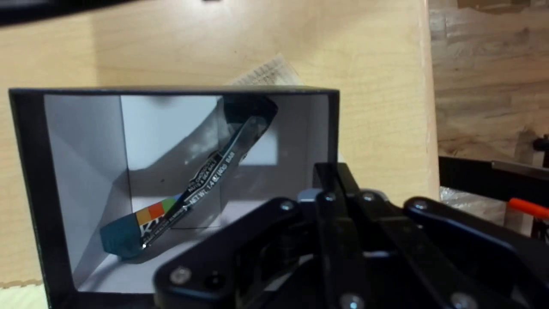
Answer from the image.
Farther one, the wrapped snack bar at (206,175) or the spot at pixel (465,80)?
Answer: spot at pixel (465,80)
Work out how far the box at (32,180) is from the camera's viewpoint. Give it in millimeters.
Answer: 152
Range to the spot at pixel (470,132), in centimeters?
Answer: 128.8
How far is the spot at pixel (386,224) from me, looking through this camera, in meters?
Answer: 0.102
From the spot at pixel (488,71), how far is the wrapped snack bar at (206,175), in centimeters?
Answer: 144.8
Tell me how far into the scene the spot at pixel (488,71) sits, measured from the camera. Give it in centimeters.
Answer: 127.7
